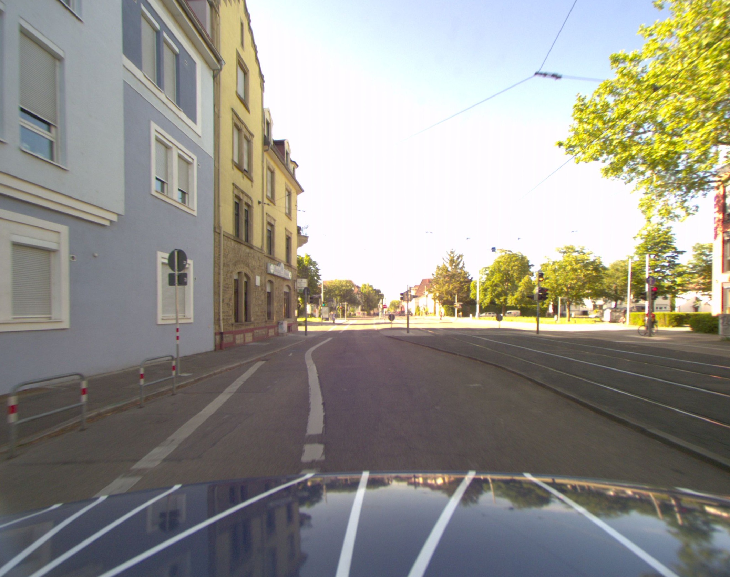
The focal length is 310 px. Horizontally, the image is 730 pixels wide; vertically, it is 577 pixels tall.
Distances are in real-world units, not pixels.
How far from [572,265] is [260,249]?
1298 inches

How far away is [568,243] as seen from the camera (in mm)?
36114

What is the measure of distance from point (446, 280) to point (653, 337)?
57.9 m

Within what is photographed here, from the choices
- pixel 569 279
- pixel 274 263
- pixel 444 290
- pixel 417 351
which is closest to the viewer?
pixel 417 351

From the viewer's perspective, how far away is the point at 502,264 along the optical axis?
6292 centimetres

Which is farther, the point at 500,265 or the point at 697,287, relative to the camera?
the point at 500,265

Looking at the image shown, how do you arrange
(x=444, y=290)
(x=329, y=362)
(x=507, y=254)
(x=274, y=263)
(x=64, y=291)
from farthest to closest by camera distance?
1. (x=444, y=290)
2. (x=507, y=254)
3. (x=274, y=263)
4. (x=329, y=362)
5. (x=64, y=291)

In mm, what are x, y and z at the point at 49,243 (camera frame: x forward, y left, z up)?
(6781, 6690, 924)

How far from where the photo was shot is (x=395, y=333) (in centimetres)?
2227

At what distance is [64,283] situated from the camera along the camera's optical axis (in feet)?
22.9

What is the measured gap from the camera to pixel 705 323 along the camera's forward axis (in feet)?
63.0

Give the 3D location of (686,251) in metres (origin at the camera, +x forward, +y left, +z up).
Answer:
(33.71, -34.17, 3.88)

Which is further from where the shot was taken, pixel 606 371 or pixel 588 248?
pixel 588 248

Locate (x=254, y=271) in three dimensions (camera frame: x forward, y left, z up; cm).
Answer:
(1677, 588, 87)

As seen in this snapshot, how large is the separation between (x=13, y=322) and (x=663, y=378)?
45.1 feet

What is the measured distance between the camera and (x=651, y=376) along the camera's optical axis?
719 cm

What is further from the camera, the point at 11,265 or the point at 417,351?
the point at 417,351

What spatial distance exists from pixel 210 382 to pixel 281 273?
13.1 meters

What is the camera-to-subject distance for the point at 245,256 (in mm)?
15767

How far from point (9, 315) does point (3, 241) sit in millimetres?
1408

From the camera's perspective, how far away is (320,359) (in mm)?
11342

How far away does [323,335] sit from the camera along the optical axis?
76.1ft

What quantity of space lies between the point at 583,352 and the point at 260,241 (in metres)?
16.1
